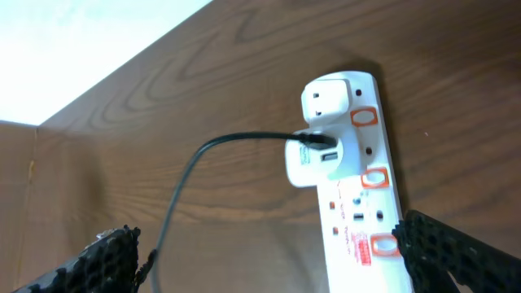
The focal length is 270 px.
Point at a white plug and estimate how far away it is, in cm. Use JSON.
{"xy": [326, 96], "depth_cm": 25.0}
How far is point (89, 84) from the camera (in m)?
0.69
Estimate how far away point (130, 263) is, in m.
0.09
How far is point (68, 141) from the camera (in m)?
0.78
